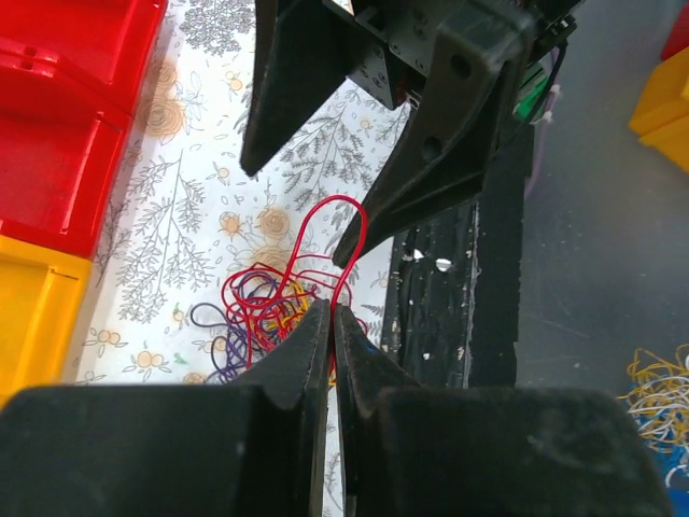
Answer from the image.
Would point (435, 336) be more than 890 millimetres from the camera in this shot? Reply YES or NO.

NO

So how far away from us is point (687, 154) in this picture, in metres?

roughly 0.487 metres

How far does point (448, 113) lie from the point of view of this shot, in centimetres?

roughly 13.9 centimetres

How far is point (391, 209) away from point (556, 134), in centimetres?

roughly 39.1 centimetres

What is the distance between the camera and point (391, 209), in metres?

roughly 0.185 metres

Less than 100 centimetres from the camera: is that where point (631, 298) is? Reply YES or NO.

YES

